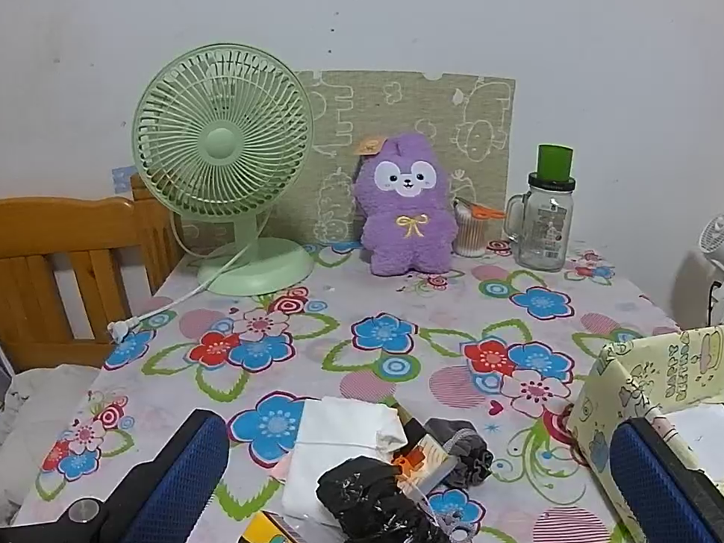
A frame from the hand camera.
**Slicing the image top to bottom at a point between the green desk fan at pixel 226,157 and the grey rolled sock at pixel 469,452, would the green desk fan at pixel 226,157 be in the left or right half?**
left

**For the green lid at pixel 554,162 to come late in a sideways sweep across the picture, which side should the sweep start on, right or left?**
left

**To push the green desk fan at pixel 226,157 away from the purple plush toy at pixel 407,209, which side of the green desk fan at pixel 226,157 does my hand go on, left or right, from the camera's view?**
right

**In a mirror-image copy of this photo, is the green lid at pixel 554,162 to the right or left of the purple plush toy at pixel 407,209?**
left

